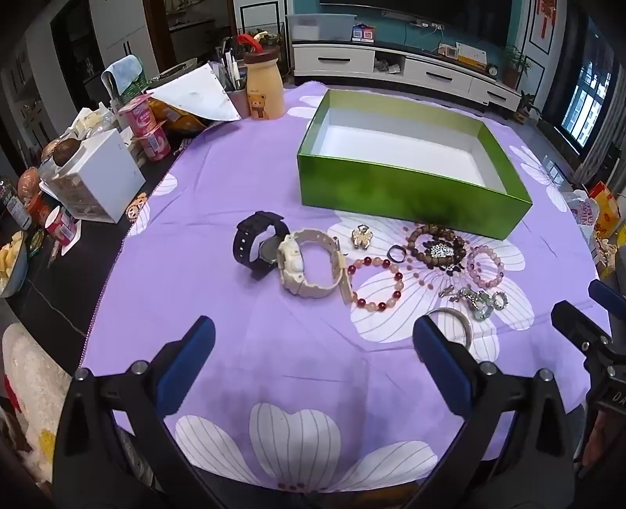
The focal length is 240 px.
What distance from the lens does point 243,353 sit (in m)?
0.190

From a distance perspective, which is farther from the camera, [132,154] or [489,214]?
[132,154]

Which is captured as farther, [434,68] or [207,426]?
[434,68]

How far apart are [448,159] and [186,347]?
1.373 ft

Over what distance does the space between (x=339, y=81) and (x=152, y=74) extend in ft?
6.350

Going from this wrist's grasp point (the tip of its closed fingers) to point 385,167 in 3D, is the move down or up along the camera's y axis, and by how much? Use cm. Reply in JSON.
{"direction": "up", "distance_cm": 11.0}

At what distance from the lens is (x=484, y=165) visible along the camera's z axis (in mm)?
301

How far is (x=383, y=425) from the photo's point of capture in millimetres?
151

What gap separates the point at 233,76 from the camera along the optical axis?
0.379 meters

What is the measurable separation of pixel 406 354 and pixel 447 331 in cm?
4.8

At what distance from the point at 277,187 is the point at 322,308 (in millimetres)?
167

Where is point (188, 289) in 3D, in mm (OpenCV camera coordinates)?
(-130, 43, 224)

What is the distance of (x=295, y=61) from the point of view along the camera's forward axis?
1388 millimetres

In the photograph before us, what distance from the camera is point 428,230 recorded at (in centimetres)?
25.1

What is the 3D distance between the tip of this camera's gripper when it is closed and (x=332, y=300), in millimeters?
89

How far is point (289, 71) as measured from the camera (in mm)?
1542

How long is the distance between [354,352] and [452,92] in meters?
2.130

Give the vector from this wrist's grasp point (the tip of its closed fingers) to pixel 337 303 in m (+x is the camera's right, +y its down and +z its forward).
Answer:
(0.022, 0.015, 0.084)

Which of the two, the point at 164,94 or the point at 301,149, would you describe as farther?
the point at 164,94

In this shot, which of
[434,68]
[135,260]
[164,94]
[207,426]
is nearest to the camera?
[207,426]

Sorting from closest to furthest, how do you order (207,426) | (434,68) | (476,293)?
1. (207,426)
2. (476,293)
3. (434,68)

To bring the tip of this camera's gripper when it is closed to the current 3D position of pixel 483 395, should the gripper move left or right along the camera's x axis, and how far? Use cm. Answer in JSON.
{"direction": "right", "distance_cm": 5.3}

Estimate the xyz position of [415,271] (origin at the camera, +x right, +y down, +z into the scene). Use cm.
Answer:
(10.4, 2.3, 22.9)

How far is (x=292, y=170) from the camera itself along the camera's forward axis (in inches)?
12.46

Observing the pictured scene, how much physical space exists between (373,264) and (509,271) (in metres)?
0.183

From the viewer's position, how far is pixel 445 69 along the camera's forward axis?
1.257 metres

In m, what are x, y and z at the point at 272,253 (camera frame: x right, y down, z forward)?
(-0.041, 0.005, 0.242)
